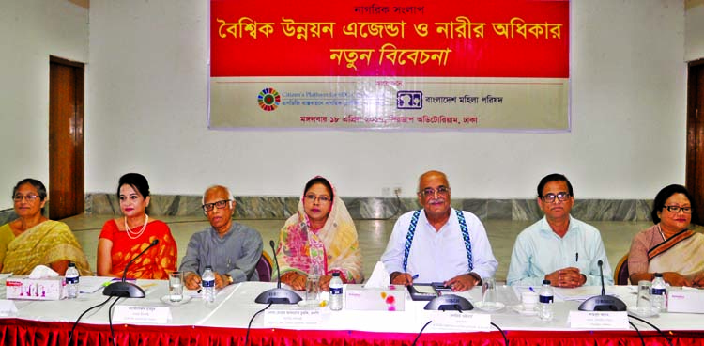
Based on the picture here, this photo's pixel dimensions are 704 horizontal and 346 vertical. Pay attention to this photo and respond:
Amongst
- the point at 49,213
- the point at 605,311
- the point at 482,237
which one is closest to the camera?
the point at 605,311

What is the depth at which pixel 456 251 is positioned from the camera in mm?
3387

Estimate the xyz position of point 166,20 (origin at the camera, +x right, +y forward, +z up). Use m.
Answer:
(-2.47, 8.95, 2.03)

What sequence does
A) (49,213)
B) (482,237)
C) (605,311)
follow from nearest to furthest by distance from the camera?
(605,311) → (482,237) → (49,213)

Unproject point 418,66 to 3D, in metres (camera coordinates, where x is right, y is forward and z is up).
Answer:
(0.86, 8.72, 1.38)

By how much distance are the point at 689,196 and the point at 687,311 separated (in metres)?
1.02

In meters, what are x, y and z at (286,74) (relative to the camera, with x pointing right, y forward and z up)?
(-0.85, 8.76, 1.28)

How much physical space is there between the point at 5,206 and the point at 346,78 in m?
4.28

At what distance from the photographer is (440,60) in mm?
8695

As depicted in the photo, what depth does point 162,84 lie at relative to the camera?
902 centimetres

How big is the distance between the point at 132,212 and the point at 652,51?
7.46 m

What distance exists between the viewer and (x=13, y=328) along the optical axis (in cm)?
236

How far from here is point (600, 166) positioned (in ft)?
29.1

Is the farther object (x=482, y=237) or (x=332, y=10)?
(x=332, y=10)

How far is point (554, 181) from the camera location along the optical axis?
3.25m

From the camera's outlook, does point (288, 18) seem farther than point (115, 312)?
Yes

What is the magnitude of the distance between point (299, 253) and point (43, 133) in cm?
554

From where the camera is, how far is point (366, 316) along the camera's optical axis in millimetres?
2379

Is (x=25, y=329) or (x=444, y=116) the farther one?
(x=444, y=116)

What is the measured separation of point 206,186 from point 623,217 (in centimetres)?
558

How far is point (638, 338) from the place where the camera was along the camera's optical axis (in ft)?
7.32

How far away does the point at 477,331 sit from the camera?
2.23m

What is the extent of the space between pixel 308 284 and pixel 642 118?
7.42 meters
